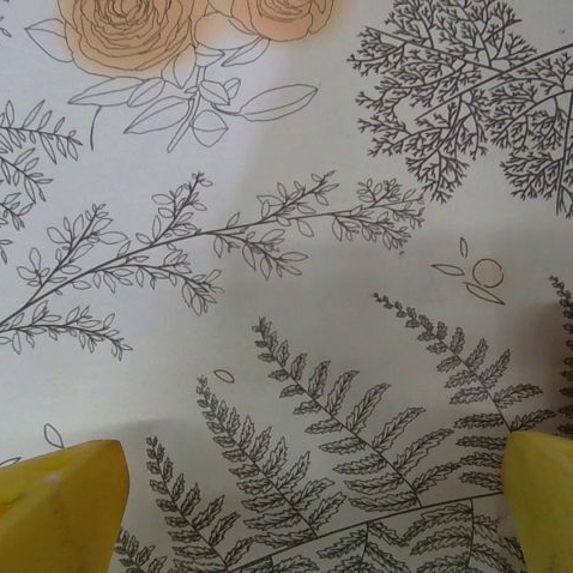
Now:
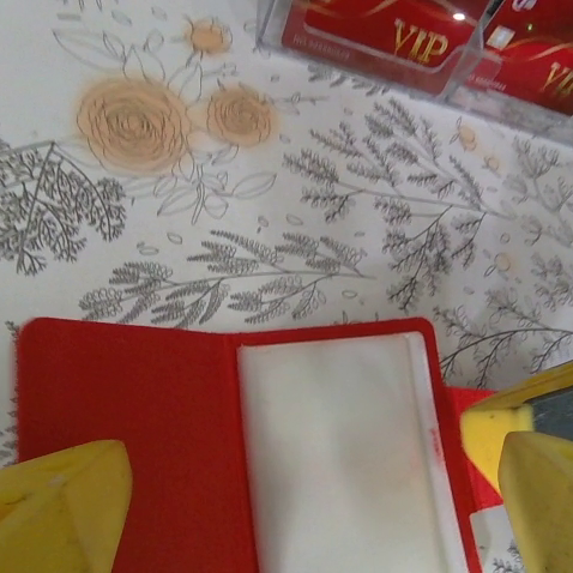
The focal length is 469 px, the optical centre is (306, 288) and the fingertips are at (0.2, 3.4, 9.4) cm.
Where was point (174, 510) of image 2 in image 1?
out of view
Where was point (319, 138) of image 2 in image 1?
out of view
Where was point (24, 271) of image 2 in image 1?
[565, 213]
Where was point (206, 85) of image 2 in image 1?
out of view
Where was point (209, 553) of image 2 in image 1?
out of view
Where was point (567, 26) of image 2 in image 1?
out of view
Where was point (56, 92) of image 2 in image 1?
out of view
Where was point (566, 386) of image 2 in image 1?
out of view
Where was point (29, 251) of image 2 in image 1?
[568, 187]
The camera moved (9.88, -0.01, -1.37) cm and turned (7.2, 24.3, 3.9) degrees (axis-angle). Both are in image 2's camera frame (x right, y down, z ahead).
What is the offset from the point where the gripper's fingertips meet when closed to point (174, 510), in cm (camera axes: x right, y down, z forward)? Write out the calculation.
Match in image 1: out of view, so can't triangulate
Estimated depth ≈ 14.2 cm
Right of the camera = (x - centre x) × depth / focal length = (174 - 306) × 14.2 / 469 = -4.0 cm
Down from the camera = (y - centre y) × depth / focal length = (510 - 288) × 14.2 / 469 = 6.7 cm
Offset = (right, down, depth) - fingertips = (-4.0, 6.7, 14.2) - (0.2, 3.4, 9.4) = (-4.2, 3.3, 4.8) cm
If I closed now, would that point be between the fingertips? no
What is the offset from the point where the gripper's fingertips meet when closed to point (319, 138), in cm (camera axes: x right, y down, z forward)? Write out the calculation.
Match in image 1: out of view, so can't triangulate
Estimated depth ≈ 20.4 cm
Right of the camera = (x - centre x) × depth / focal length = (319 - 306) × 20.4 / 469 = 0.6 cm
Down from the camera = (y - centre y) × depth / focal length = (138 - 288) × 20.4 / 469 = -6.5 cm
Offset = (right, down, depth) - fingertips = (0.6, -6.5, 20.4) - (0.2, 3.4, 9.4) = (0.4, -9.9, 11.0) cm
If I closed now, would that point be between the fingertips? no
